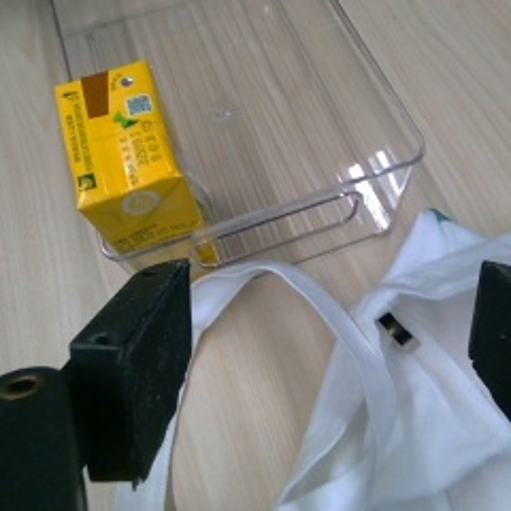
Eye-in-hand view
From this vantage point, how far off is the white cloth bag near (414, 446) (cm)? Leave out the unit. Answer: 20.7
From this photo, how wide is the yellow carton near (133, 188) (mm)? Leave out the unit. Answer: 38
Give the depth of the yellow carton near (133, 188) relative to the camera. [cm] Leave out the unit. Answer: 17.0
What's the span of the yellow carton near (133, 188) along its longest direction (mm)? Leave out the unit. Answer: 73
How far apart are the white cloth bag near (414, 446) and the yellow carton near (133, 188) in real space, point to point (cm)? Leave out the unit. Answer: 16.2
